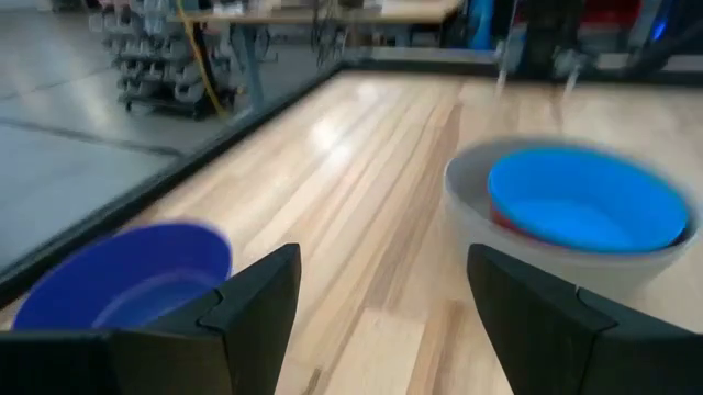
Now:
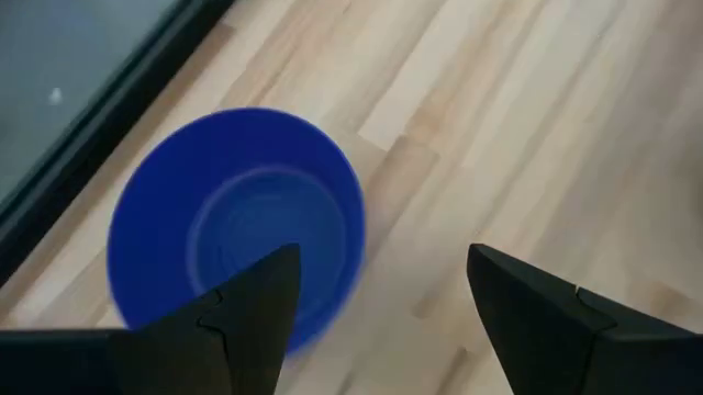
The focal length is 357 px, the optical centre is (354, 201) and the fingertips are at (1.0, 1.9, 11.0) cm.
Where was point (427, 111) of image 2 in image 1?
[291, 233]
